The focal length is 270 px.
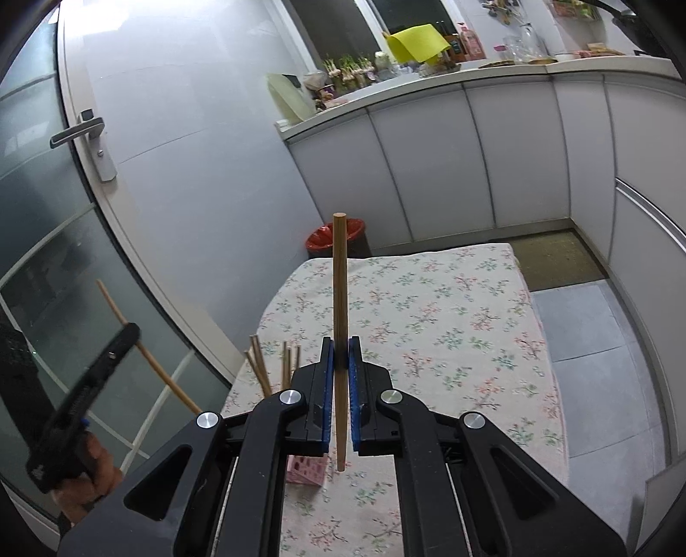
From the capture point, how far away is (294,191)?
1106mm

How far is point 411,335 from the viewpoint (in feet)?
1.566

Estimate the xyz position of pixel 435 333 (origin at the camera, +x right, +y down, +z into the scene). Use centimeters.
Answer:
(16.9, 10.0, 45.7)

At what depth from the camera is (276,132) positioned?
40.46 inches

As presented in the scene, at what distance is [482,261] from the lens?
1.804ft

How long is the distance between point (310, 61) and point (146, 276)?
1708mm

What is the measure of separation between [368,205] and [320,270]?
547 mm

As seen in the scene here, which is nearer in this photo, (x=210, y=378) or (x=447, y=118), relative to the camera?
(x=210, y=378)

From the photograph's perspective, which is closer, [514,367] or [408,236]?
[514,367]

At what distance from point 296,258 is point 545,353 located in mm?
925

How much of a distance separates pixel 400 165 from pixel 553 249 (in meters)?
0.765

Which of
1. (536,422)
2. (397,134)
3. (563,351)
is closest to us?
(536,422)

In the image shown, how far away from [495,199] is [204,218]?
109.7 centimetres

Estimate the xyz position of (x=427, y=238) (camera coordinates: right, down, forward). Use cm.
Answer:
(39.2, -18.5, 118.1)

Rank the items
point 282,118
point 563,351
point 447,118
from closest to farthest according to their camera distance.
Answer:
point 563,351
point 447,118
point 282,118

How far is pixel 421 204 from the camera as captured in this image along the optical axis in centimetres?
109.0

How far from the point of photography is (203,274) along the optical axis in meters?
0.664

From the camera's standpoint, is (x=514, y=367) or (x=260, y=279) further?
(x=260, y=279)

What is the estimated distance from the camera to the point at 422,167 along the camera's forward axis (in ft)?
3.240

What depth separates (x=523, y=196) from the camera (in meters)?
0.906

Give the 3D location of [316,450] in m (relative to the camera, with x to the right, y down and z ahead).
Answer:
(-0.008, 0.050, 0.066)

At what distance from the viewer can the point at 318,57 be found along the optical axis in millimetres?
1290

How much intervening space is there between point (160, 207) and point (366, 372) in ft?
2.269
